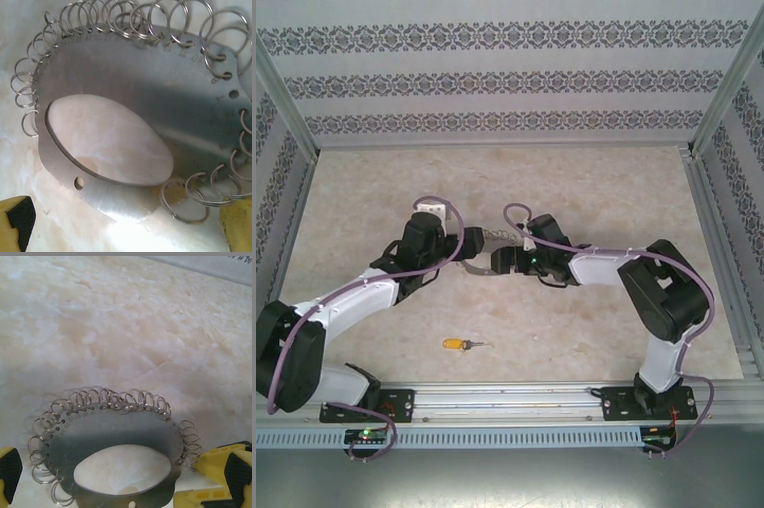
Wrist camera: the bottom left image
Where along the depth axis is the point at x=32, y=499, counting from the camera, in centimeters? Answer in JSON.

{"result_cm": 17.9}

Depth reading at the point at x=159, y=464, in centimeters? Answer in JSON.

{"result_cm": 23.9}

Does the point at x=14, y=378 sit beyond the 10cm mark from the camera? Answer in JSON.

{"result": true}

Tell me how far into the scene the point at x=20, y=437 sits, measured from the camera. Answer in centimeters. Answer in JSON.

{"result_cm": 19.7}

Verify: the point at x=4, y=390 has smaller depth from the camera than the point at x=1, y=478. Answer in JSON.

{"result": false}

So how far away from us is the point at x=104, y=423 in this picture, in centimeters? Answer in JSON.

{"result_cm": 23.7}

